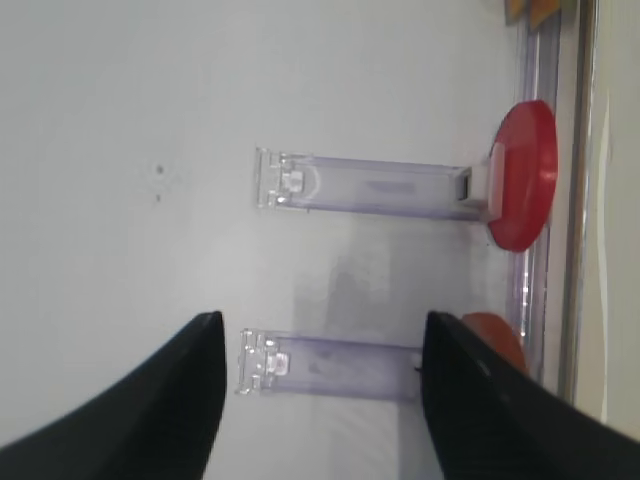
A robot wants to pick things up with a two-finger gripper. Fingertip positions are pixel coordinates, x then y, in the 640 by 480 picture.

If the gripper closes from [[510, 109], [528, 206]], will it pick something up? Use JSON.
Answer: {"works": false, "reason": "finger_hits_object"}

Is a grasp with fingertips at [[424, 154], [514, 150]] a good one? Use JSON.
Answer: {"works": false, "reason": "finger_hits_object"}

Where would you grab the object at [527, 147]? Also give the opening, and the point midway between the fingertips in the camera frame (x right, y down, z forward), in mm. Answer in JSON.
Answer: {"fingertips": [[471, 141], [570, 211]], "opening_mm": 65, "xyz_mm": [108, -23, 267]}

